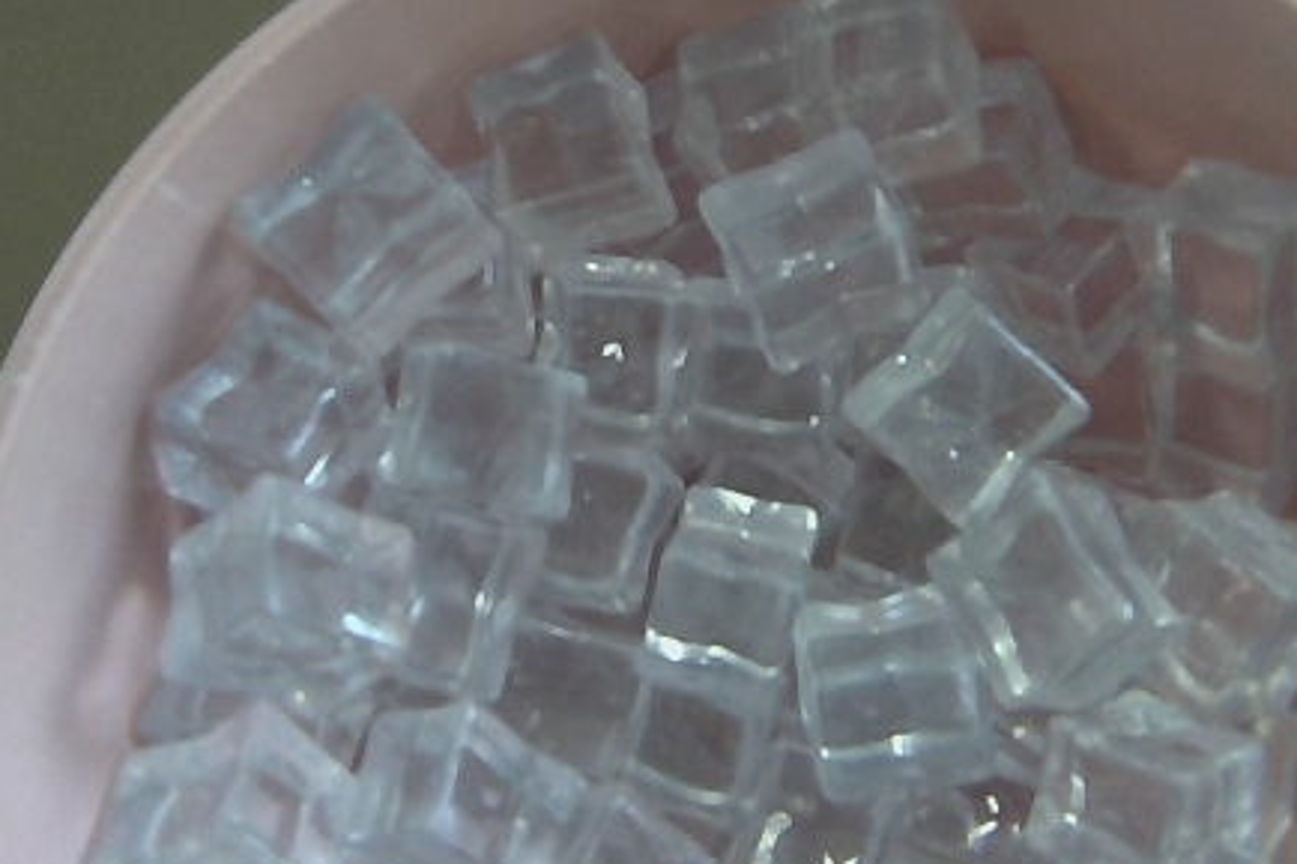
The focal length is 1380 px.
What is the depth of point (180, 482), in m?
0.181
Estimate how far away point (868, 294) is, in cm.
18.9
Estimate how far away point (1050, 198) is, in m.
0.204
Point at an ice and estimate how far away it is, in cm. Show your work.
Position in the image: (369, 225)
Edges: (306, 159), (432, 303)
Span in pixels = √((432 - 306)² + (303 - 159)²) = 191 px
Real span ≈ 2.5 cm
Depth = focal length · real span / span in pixels = 1380 · 2.5 / 191 = 18.1 cm
